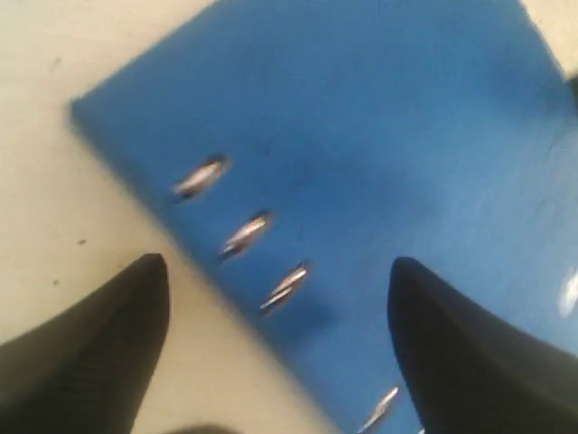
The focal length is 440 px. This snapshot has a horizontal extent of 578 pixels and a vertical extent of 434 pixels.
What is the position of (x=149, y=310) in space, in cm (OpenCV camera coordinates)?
(-3.2, 2.7, 10.5)

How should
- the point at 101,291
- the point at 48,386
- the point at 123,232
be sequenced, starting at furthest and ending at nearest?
1. the point at 123,232
2. the point at 101,291
3. the point at 48,386

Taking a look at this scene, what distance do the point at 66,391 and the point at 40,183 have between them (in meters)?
0.07

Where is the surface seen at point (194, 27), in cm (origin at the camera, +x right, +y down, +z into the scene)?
(-2.8, -5.1, 13.5)

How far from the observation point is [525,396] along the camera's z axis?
0.203 feet

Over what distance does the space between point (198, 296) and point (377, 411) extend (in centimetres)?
7.9

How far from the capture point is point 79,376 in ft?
0.23

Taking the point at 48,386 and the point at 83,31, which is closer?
the point at 48,386

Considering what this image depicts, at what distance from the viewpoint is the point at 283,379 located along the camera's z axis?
0.479ft

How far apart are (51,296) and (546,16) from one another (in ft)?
0.74

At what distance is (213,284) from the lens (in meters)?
0.14

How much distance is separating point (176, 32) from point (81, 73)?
1.17 inches

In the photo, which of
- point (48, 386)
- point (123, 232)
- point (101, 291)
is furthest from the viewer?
point (123, 232)

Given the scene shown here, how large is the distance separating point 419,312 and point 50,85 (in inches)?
4.33

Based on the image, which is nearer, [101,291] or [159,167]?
[101,291]

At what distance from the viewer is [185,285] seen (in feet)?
0.44

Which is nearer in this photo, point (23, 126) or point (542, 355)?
point (542, 355)

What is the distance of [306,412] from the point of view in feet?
0.49

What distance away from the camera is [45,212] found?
11.9 cm

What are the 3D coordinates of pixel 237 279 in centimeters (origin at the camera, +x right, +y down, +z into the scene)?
(-1.6, 2.6, 13.9)

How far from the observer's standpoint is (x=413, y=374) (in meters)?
0.10

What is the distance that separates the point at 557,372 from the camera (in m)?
0.07
